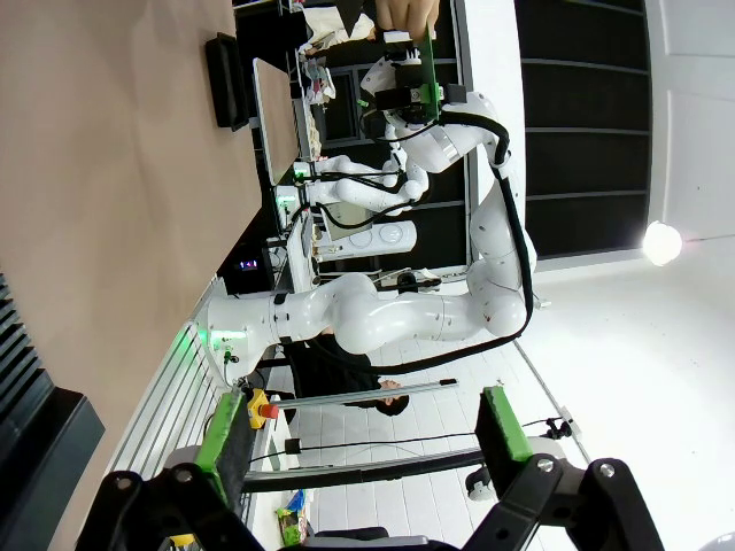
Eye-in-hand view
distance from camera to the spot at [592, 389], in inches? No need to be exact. 125 in
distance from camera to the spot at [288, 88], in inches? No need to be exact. 98 in
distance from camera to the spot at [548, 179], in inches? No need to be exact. 189 in
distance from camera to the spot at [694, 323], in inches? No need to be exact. 142 in
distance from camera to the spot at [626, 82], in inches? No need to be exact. 170 in
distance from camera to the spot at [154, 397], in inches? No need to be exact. 24 in
